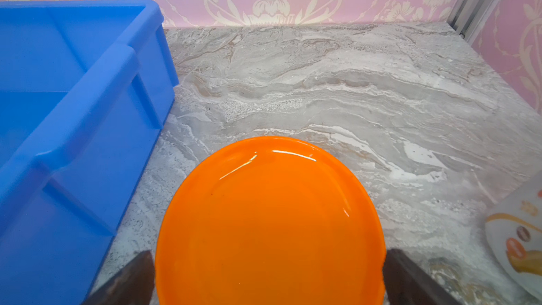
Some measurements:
Prompt: If the gripper is at the image centre, which way, right or left, must it move in the image to reach the blue plastic bin @ x=55, y=79?
Response: left

Prompt: To move the blue plastic bin @ x=55, y=79 away from the middle of the image, do I slide it left or right?
Response: left

